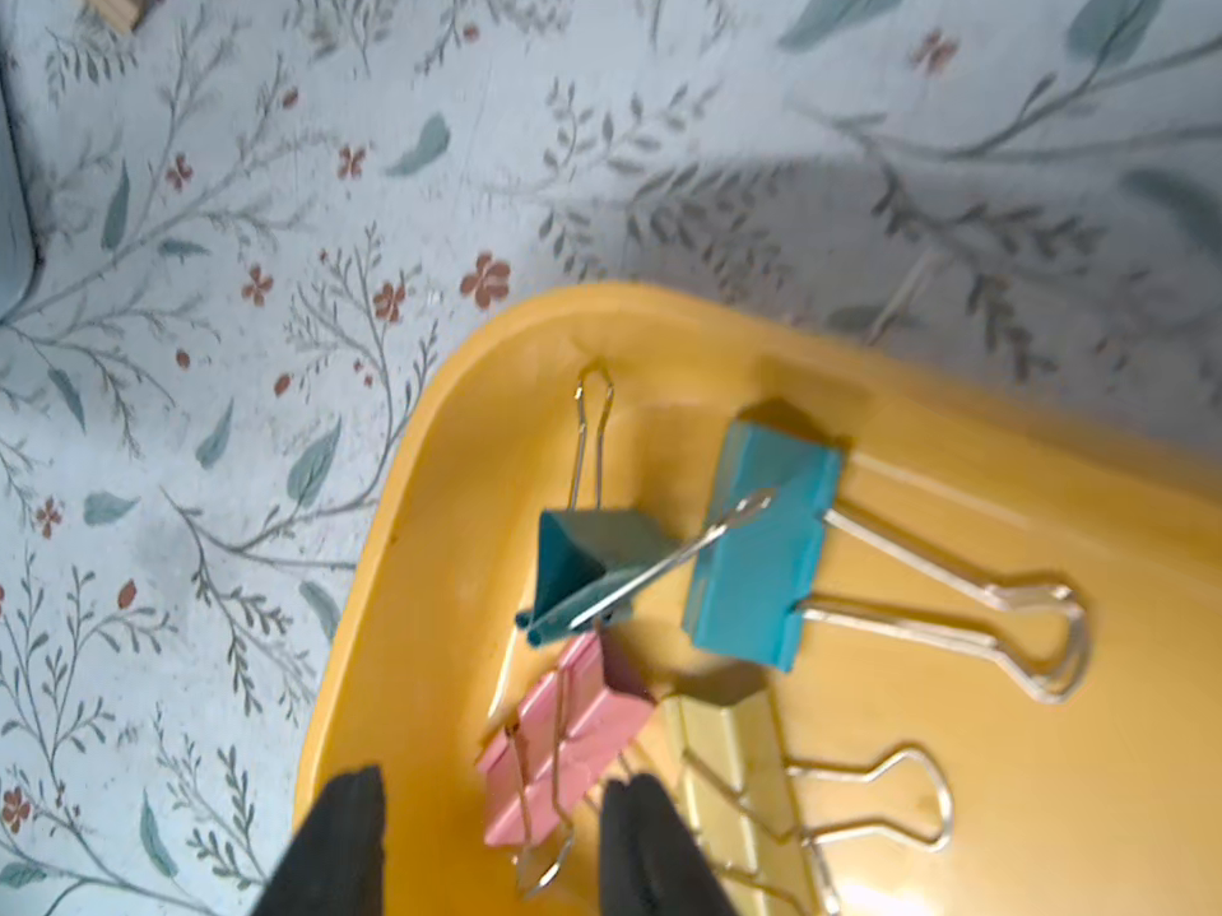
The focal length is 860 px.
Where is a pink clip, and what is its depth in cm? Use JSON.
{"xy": [557, 745], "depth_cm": 21.2}
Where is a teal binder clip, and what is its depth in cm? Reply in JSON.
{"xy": [753, 603], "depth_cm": 20.2}
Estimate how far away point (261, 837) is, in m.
0.276
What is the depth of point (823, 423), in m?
0.201
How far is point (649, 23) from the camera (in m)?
0.248
